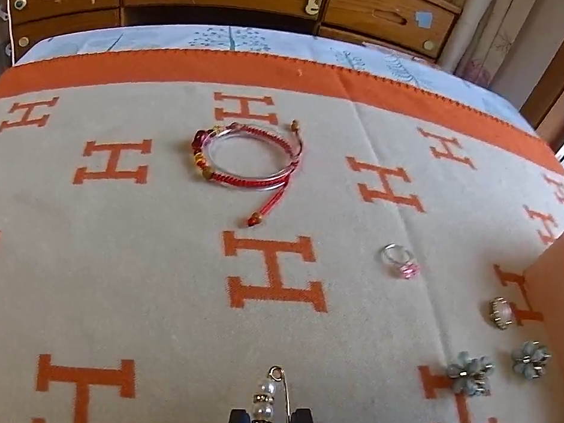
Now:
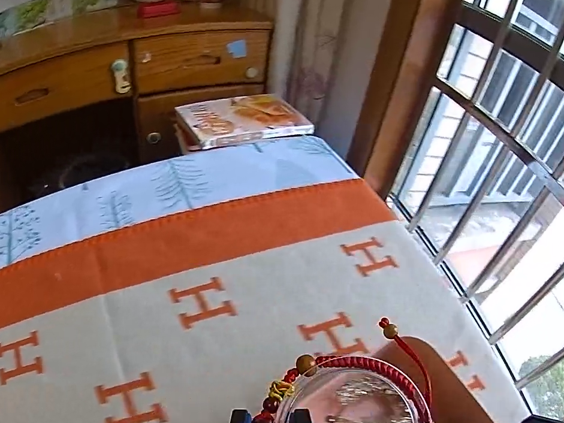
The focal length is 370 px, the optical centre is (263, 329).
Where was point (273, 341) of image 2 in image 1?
[506, 202]
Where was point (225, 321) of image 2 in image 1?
[467, 169]
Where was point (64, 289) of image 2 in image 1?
[304, 83]
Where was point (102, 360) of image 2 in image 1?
[351, 141]
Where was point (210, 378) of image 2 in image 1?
[461, 200]
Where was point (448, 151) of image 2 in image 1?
out of view
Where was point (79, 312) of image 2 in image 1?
[323, 102]
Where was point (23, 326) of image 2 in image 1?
[252, 89]
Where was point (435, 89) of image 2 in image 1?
out of view
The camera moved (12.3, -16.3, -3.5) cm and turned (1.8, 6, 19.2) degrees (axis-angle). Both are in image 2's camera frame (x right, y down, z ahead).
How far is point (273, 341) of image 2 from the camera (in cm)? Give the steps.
Same point in image 1: (506, 202)
Lens distortion: too large to triangulate
Estimated depth ≈ 30.3 cm
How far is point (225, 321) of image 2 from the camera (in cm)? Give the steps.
Same point in image 1: (467, 169)
Lens distortion: too large to triangulate
Estimated depth ≈ 30.8 cm
